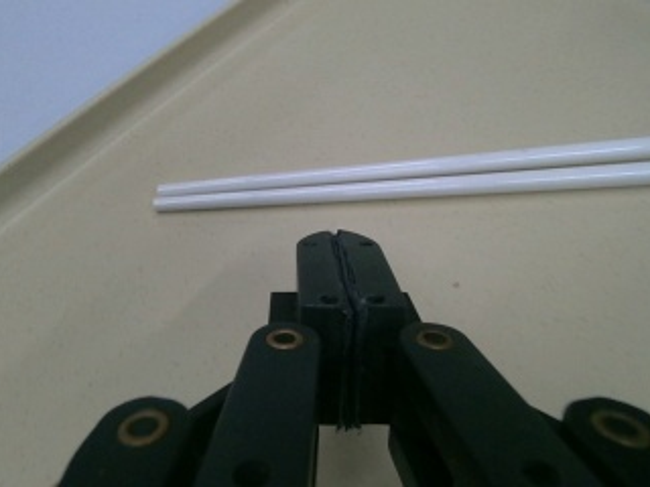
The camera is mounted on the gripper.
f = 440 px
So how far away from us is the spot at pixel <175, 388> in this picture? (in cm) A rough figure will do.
11 centimetres

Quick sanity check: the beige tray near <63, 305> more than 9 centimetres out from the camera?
yes

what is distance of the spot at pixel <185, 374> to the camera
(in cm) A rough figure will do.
11 centimetres

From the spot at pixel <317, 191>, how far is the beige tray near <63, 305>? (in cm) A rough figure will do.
8 centimetres

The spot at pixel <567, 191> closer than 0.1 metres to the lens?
no

